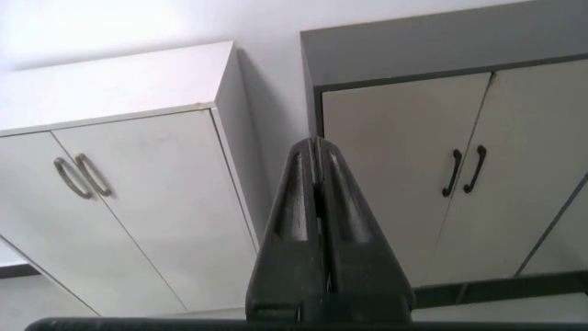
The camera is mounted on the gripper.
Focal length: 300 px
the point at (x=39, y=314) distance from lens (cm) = 95
